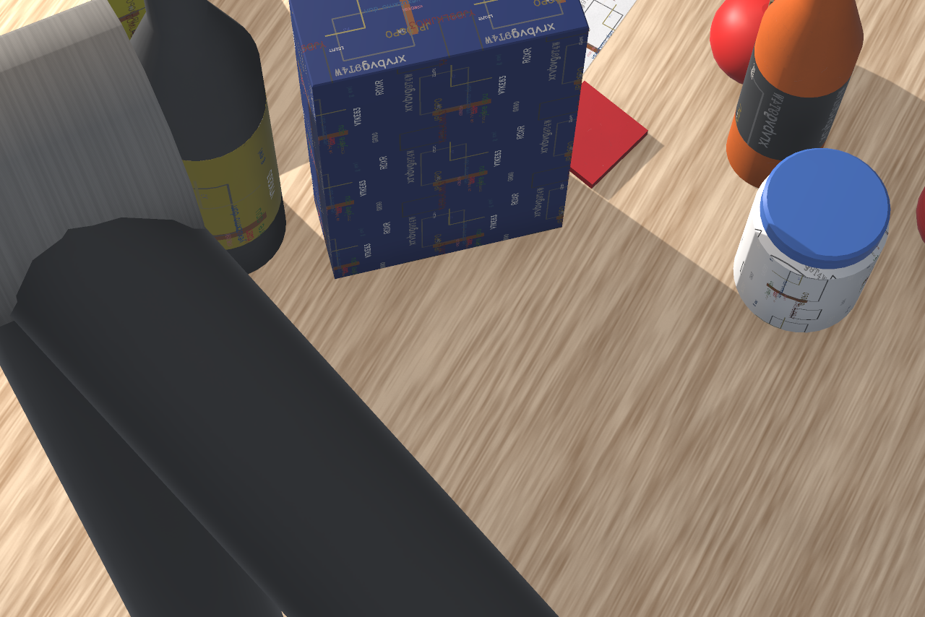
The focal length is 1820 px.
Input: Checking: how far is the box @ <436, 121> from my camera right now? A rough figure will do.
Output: 100 cm.
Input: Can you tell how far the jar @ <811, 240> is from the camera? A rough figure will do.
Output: 104 cm.
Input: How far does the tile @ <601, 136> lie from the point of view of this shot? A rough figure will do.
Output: 118 cm.
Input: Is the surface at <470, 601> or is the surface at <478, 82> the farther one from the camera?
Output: The surface at <478, 82>.
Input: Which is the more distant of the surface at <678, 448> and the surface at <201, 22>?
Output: The surface at <678, 448>.
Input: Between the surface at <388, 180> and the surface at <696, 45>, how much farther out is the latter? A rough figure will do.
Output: 17 cm.
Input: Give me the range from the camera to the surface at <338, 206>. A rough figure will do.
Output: 106 cm.
